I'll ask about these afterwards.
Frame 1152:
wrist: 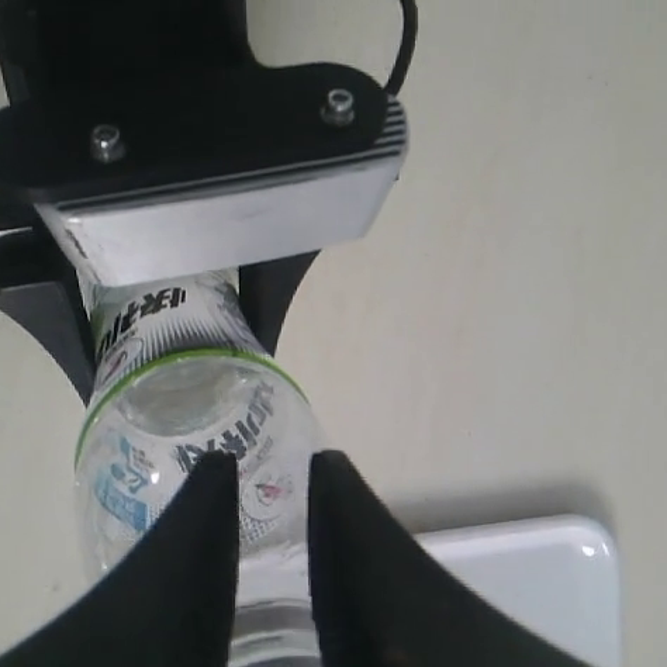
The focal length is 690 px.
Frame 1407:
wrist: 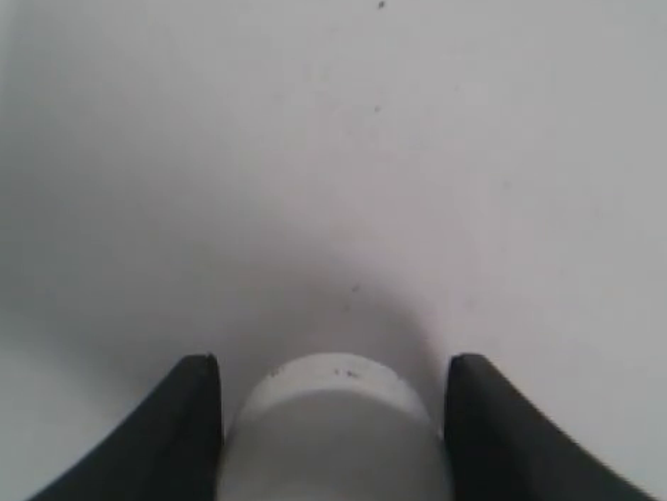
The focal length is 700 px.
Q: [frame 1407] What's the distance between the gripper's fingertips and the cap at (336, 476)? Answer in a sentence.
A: From the fingertips, the distance to the cap at (336, 476) comes to 0.018 m.
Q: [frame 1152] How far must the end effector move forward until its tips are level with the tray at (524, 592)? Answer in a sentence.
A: In the gripper's forward direction, the gap from the tips to the tray at (524, 592) measures 0.200 m.
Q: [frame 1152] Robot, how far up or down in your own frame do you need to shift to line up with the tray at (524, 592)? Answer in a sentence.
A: The up/down move of the end effector in its own frame that lines it up with the tray at (524, 592) is 0.199 m down.
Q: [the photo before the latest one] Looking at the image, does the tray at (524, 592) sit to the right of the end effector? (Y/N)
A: Y
